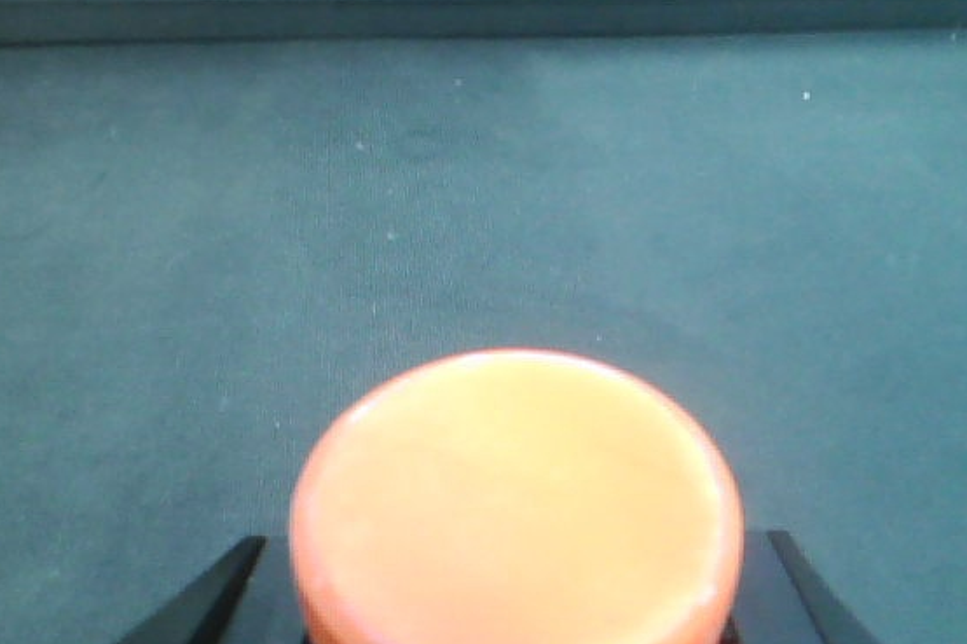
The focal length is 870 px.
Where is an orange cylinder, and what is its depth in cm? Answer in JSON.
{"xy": [515, 522], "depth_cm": 8.9}
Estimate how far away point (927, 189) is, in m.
0.701
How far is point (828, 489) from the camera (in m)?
0.497
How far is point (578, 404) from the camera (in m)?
0.102
